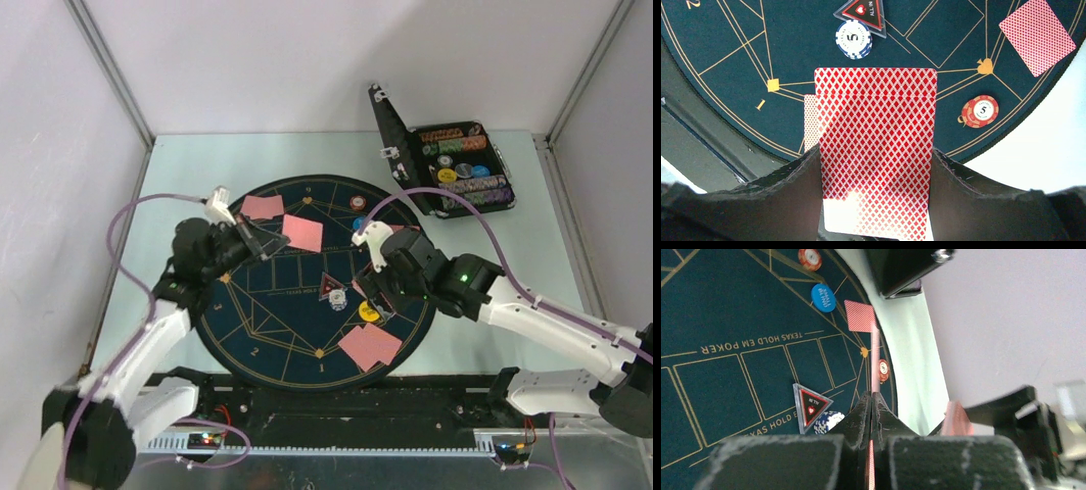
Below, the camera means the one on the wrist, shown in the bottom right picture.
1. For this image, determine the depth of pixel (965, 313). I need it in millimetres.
773 mm
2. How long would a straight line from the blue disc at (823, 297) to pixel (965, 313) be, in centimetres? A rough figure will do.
58 cm
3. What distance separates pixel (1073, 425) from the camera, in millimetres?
197 mm
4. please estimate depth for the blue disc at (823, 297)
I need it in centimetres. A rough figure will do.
38 cm
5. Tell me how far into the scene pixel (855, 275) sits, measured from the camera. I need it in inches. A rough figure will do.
19 in
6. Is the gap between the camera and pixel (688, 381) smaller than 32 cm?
yes
